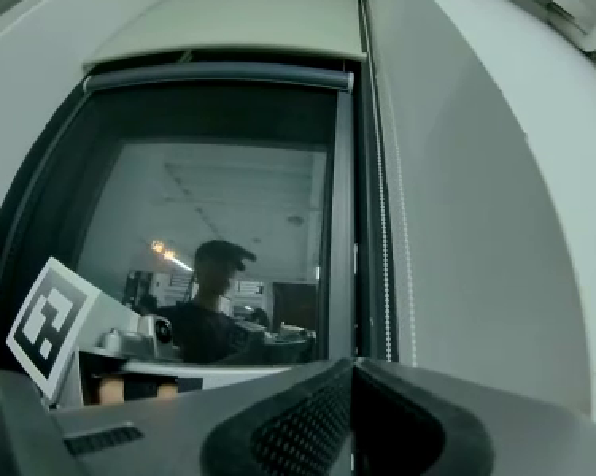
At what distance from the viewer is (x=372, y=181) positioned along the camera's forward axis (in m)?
0.346

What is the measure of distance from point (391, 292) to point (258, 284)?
194mm

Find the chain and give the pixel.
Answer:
[383,226]

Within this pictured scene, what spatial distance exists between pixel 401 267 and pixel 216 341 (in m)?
0.280

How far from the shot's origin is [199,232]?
0.395 meters

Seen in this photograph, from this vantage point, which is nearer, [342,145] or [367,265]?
[367,265]

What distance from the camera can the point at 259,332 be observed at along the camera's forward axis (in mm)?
341

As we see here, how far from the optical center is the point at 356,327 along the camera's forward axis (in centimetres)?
30.8

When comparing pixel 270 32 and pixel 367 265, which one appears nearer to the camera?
pixel 367 265

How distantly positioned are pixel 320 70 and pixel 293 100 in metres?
0.096

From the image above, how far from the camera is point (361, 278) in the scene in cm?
31.7

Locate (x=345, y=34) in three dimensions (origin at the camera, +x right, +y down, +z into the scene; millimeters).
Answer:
(101, -545, 512)

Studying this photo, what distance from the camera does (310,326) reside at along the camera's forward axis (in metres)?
0.340

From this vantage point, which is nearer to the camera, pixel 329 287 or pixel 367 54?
pixel 329 287

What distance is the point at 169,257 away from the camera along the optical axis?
0.384 meters

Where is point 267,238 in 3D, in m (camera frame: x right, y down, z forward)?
(-0.048, 0.001, 0.387)

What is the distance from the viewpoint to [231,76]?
0.481 meters

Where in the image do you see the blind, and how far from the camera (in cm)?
(221, 78), 48.6 cm

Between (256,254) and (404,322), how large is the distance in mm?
236
